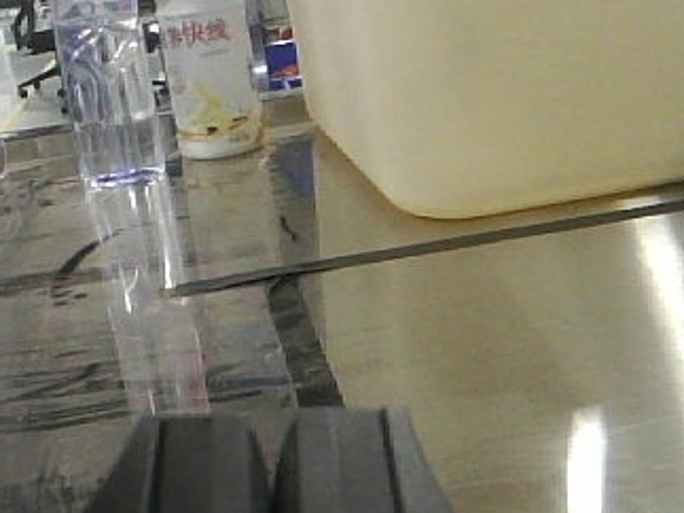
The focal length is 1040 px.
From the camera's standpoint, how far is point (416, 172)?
539mm

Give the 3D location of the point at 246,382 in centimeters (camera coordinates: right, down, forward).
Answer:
(-3.6, 4.8, 40.0)

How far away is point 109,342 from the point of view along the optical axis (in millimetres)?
451

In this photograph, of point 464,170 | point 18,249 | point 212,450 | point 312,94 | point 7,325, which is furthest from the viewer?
point 312,94

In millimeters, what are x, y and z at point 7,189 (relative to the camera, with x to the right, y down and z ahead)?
(-239, -48, 735)

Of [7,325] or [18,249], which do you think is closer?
[7,325]

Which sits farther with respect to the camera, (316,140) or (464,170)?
(316,140)

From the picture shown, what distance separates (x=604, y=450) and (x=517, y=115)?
0.236 metres

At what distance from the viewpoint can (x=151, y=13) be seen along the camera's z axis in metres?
0.779

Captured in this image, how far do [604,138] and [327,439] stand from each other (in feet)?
1.511

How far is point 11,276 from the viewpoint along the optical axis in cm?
55.4

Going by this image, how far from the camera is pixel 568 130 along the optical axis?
533 mm

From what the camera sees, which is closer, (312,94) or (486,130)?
(486,130)

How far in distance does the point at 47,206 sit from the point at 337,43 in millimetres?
226

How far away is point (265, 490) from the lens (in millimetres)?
99

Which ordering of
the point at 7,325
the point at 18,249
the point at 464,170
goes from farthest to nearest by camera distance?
the point at 18,249 → the point at 464,170 → the point at 7,325

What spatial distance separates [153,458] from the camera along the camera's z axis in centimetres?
10.4

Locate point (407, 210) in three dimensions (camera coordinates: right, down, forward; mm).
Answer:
(36, -25, 563)

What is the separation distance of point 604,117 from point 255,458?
1.516ft

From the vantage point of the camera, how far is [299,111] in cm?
84.1

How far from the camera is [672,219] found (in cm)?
51.5

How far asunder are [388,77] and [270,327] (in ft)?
0.508

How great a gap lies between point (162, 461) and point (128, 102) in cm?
62.9
